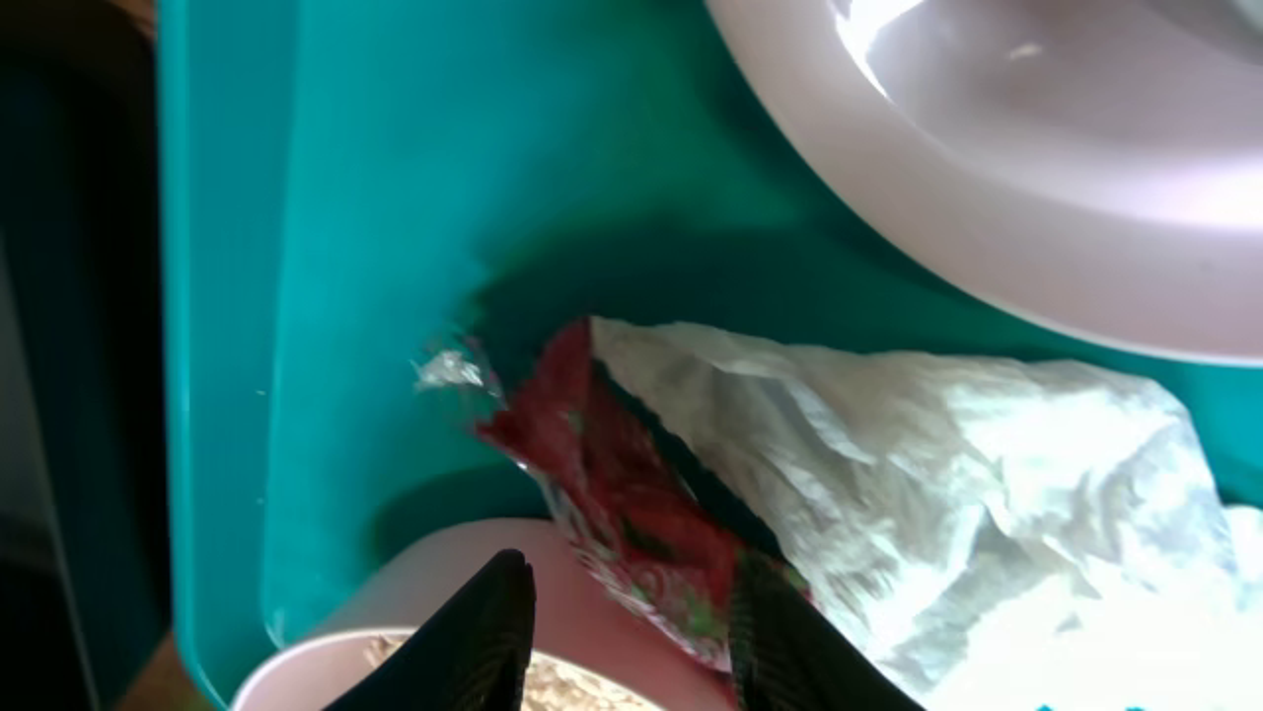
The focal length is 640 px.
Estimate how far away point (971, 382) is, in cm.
11.5
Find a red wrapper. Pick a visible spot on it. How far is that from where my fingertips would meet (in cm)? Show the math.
Where the fingertips would meet: pixel (626, 583), depth ≈ 9.5 cm
Red wrapper: pixel (652, 544), depth ≈ 11.3 cm
Forward = object depth - fingertip depth = 11.3 - 9.5 = 1.8 cm
Right of the fingertips ≈ 0.4 cm
Down from the fingertips ≈ -0.1 cm
Straight-line distance = √(forward² + right² + down²) = √(1.8² + 0.4² + (-0.1)²) = 1.8 cm
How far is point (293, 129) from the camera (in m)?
0.126
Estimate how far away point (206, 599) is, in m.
0.172
